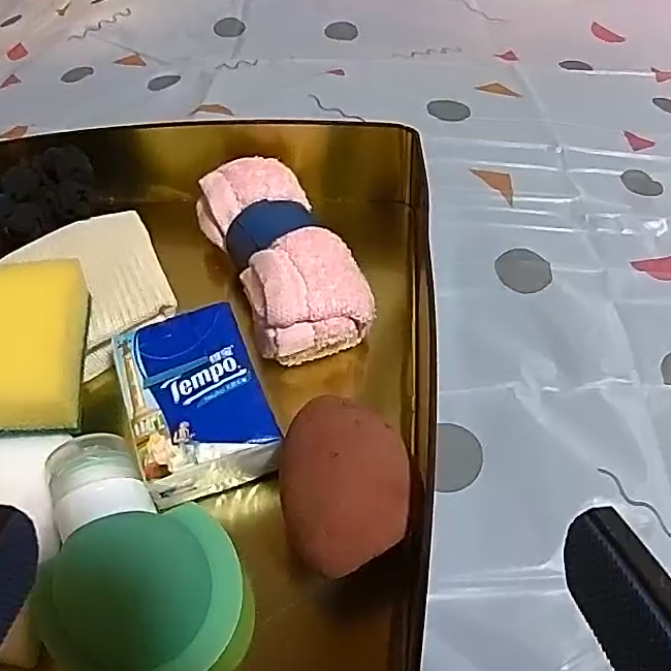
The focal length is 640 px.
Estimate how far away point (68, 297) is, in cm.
24.6
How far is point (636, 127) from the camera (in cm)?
41.4
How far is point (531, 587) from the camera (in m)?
0.21
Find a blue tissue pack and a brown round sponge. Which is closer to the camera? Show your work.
Blue tissue pack: at (198, 413), depth ≈ 23.1 cm
Brown round sponge: at (347, 483), depth ≈ 19.1 cm
Comparison: 19.1 < 23.1
Closer: brown round sponge
